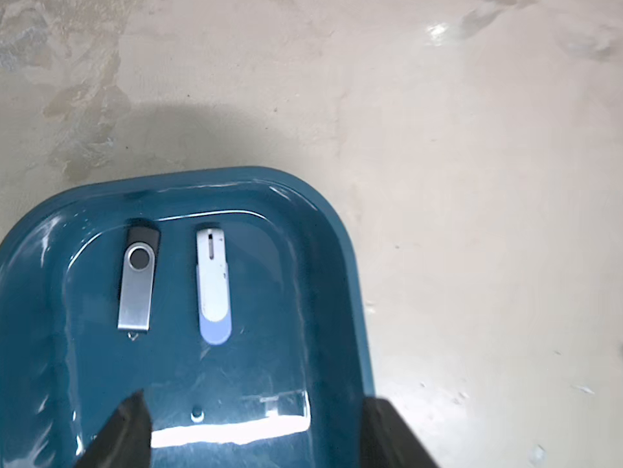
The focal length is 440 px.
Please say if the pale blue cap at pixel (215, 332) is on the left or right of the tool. Left
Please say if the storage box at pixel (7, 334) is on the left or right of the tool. Left
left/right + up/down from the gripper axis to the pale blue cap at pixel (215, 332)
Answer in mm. Left: 25 millimeters, then down: 94 millimeters
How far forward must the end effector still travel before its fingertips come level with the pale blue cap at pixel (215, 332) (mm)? 116 millimeters
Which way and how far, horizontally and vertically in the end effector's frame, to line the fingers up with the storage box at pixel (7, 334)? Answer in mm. Left: 109 millimeters, then down: 54 millimeters
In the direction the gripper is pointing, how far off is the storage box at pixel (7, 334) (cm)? 7.5 centimeters
